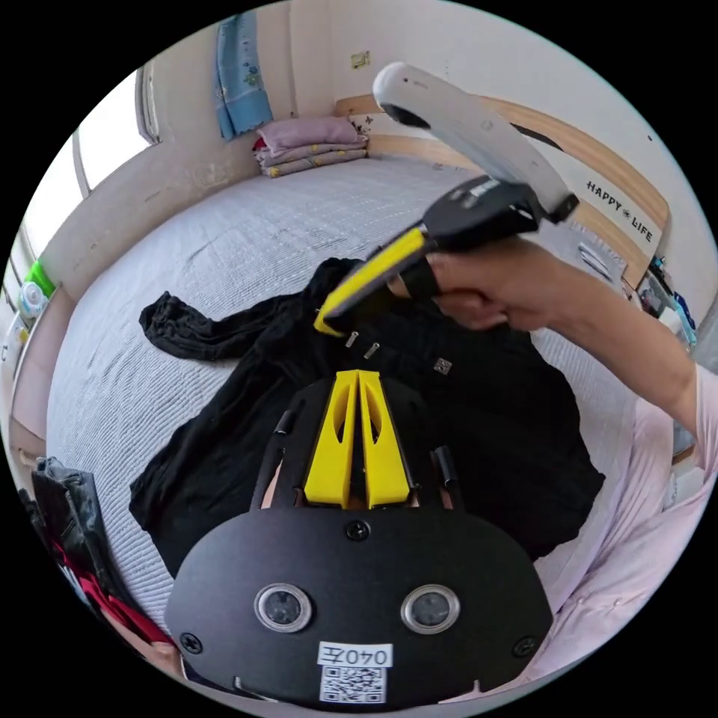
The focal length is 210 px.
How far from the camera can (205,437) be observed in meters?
0.207

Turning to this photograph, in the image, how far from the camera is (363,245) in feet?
1.453

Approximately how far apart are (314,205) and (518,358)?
76.7 cm

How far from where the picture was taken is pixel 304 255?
0.430 metres

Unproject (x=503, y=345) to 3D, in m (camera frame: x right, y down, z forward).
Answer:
(0.204, -0.025, 0.268)

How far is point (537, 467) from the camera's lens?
178 mm

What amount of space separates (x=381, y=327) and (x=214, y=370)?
26.6cm

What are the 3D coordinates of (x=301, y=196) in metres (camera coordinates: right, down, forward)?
(-0.263, -0.693, 0.686)

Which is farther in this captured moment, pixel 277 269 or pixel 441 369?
pixel 277 269

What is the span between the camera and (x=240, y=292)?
14.73 inches

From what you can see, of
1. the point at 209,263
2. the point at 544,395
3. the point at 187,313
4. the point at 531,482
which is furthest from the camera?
the point at 209,263

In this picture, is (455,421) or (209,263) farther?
(209,263)

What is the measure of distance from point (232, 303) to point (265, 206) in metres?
0.622

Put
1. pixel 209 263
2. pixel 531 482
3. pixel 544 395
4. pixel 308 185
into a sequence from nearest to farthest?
pixel 531 482
pixel 544 395
pixel 209 263
pixel 308 185

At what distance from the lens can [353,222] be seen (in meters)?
0.513

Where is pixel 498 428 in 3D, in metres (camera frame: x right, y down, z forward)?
(0.156, 0.075, 0.209)

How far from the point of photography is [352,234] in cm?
47.4

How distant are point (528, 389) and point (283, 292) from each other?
0.430 m

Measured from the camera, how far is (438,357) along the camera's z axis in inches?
10.22

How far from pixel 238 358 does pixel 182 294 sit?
33.3cm

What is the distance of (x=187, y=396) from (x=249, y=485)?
0.605 feet

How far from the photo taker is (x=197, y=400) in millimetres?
255
